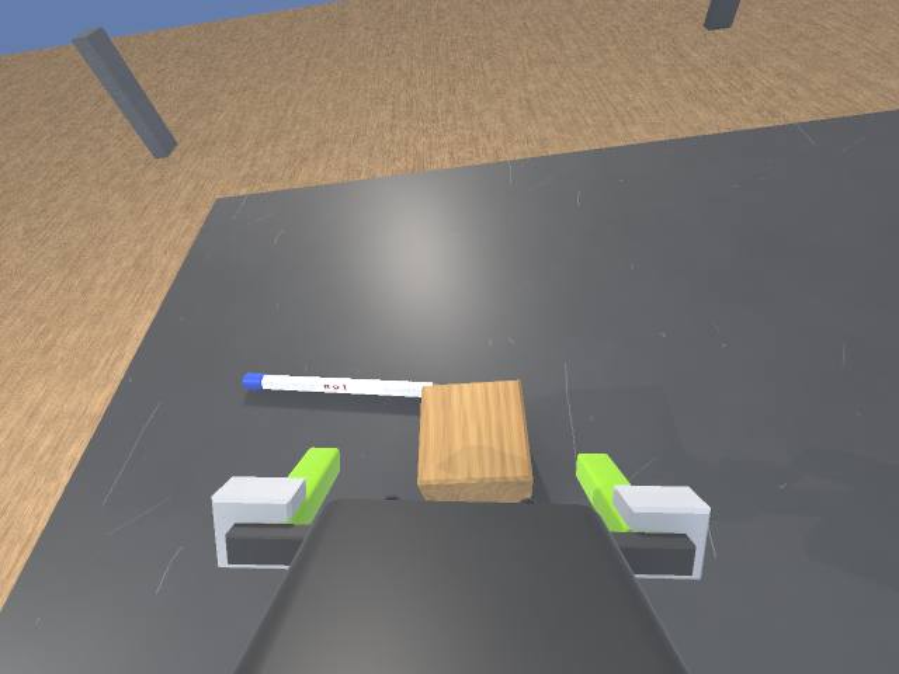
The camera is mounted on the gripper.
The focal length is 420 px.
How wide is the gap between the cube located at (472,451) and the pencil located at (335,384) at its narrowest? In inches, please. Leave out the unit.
0.7
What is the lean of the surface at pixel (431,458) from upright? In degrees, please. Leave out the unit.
90
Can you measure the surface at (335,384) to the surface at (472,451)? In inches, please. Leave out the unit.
4.5
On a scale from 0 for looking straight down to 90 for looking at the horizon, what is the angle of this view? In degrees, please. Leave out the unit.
38
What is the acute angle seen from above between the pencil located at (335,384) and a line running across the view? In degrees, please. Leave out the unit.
7
